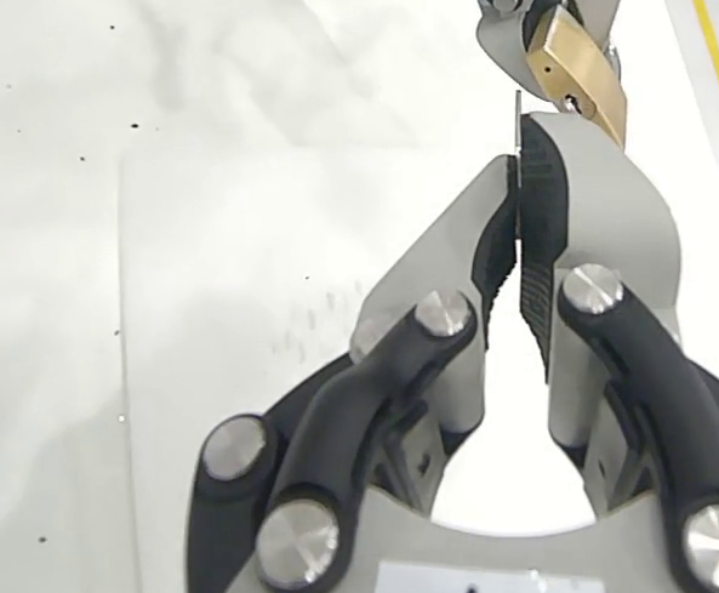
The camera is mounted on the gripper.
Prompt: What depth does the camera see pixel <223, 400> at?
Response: Approx. 26.0 cm

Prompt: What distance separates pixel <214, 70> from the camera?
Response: Approx. 26.6 cm

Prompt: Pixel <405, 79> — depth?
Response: Approx. 30.9 cm

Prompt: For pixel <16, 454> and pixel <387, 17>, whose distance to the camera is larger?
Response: Pixel <387, 17>

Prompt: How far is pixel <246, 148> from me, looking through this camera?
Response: Approx. 27.0 cm

